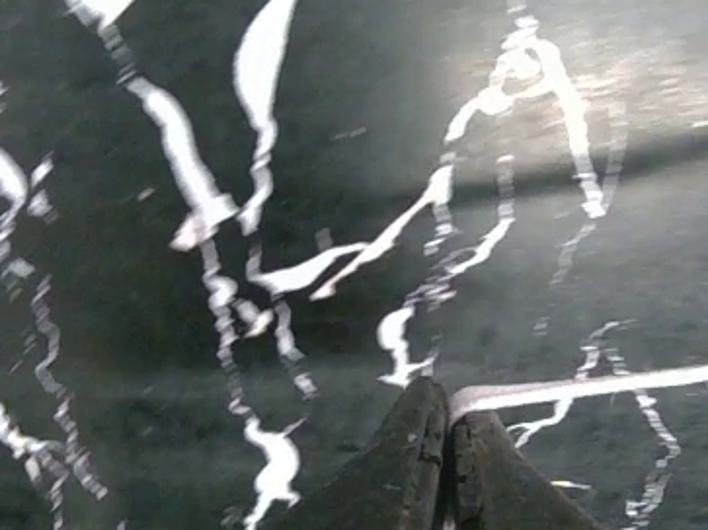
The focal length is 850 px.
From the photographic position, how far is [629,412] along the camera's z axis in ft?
0.615

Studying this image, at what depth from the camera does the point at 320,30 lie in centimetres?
14.9

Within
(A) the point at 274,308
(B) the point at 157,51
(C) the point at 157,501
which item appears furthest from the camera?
(C) the point at 157,501

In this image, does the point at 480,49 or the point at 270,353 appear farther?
the point at 270,353

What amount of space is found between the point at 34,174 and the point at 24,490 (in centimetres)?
7.5

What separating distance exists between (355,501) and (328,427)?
0.321 feet

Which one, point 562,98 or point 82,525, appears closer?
point 562,98

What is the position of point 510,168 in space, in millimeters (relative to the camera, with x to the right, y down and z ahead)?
(30, -18, 161)

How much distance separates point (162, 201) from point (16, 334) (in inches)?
1.64

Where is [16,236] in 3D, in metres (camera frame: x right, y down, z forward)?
(-0.062, -0.005, 0.166)

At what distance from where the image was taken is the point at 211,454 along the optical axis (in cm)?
19.0

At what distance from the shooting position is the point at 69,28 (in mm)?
149

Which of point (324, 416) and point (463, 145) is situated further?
point (324, 416)

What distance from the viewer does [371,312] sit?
0.571ft

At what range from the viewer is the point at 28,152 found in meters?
0.158

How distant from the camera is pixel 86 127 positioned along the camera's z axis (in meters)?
0.156

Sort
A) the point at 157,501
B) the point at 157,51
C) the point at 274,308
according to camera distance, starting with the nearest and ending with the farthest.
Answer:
the point at 157,51 < the point at 274,308 < the point at 157,501

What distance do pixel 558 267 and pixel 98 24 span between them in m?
0.096

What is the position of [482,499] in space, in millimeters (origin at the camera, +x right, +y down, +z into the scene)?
(14, 25, 89)

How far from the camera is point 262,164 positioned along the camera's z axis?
0.523ft

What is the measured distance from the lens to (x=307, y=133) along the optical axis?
0.515 ft

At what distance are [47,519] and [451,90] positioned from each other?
131 mm

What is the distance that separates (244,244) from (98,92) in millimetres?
37
